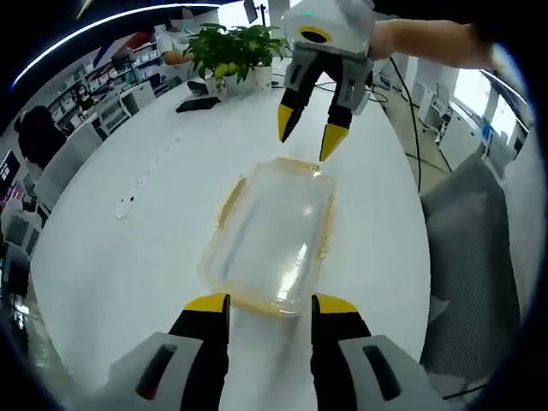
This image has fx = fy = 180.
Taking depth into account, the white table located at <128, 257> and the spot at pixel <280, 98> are 623 millimetres apart.
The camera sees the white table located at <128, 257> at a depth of 231 millimetres.
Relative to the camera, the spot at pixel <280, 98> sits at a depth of 538 millimetres.
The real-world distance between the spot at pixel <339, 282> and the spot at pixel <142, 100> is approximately 3415 millimetres.
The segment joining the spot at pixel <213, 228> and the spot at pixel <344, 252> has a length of 192 millimetres.
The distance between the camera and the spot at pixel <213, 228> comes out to 261 millimetres.
